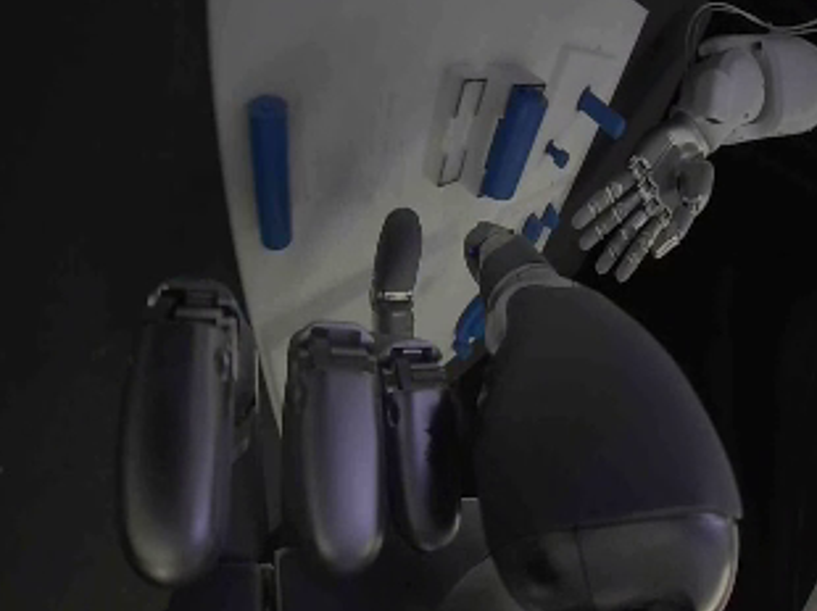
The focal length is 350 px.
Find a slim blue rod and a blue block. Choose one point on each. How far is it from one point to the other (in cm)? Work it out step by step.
Slim blue rod: at (272, 169), depth: about 10.9 cm
Blue block: at (512, 140), depth: about 19.1 cm
Gap in the image plane: about 10.1 cm
Depth gap = 19.1 - 10.9 = 8.2 cm
Straight-line distance = sqrt(gap in the image plane^2 + depth gap^2) = sqrt(10.1^2 + 8.2^2) = 13.0 cm
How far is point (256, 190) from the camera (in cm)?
11.2
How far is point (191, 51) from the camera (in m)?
0.080
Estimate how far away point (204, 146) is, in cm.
10.2
